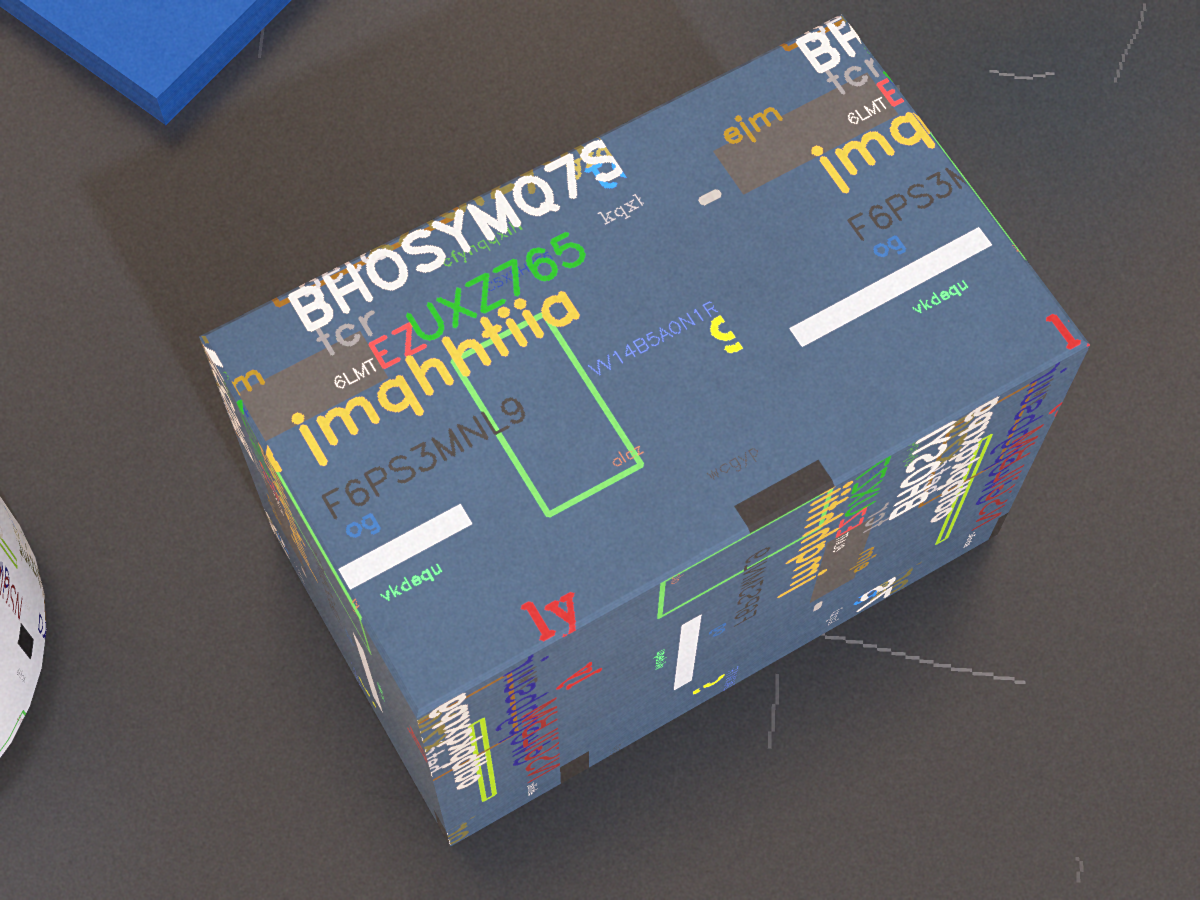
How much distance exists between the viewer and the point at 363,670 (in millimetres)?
342

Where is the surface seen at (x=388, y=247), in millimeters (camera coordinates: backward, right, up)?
(-317, -31, 30)

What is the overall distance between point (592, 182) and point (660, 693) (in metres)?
0.085

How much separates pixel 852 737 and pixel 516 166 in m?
0.129

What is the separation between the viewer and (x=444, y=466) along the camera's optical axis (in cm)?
30.3

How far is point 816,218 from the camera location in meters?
0.319

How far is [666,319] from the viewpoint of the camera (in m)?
0.313

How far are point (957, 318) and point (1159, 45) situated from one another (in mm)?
141

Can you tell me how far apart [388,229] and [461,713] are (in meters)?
0.137

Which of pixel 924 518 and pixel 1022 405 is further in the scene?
pixel 924 518

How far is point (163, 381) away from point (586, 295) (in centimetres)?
11.3

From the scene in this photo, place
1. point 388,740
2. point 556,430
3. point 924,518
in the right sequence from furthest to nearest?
point 388,740, point 924,518, point 556,430

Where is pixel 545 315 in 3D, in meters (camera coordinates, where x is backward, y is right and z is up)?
(-0.313, -0.008, 0.020)

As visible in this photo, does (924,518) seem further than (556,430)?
Yes

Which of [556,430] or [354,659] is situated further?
[354,659]

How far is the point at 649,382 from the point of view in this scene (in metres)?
0.309

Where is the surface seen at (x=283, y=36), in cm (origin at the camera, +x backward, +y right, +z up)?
(-42.5, -6.3, 8.2)

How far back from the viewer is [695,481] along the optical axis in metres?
0.303

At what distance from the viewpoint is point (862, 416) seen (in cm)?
30.7

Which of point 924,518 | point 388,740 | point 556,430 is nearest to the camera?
point 556,430

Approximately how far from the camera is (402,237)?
0.318m

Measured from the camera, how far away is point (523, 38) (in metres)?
0.425
